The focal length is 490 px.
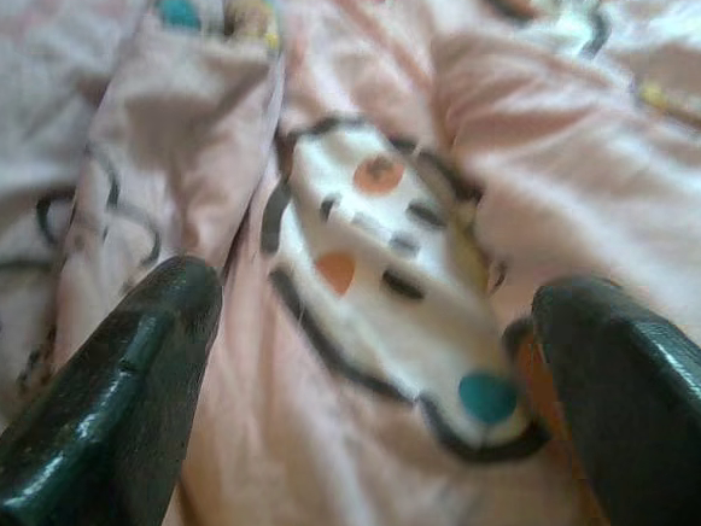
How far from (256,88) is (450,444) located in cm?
21.0

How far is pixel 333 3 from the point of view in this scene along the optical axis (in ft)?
1.282

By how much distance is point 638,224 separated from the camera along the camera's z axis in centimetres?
20.0

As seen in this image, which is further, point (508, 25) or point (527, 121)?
point (508, 25)

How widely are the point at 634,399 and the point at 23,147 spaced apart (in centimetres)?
23.4

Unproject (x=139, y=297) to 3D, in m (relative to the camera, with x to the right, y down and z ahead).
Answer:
(-0.035, 0.006, 0.078)

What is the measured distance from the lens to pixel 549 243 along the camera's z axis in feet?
0.669

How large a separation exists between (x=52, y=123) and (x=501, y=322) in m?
0.217

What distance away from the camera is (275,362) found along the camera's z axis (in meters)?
0.205

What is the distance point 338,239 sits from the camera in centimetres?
25.2

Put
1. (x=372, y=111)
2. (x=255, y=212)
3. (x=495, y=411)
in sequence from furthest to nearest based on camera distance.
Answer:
1. (x=372, y=111)
2. (x=255, y=212)
3. (x=495, y=411)

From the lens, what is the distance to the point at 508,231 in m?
0.220

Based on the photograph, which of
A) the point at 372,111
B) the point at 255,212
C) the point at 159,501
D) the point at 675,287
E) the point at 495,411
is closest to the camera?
the point at 159,501

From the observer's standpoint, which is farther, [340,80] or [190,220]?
[340,80]

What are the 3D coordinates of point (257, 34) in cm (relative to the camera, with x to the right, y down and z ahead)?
(-5.6, -13.8, 29.1)

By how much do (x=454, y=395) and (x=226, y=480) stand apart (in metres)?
0.102

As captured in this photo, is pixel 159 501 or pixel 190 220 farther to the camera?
pixel 190 220

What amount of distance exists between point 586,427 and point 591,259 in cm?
12.6

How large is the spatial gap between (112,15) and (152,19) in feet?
0.070

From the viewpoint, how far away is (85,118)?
22.3 centimetres

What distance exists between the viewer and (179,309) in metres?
0.078

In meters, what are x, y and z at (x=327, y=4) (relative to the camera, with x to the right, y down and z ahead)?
(-0.018, -0.202, 0.377)

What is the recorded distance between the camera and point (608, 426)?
7.6cm
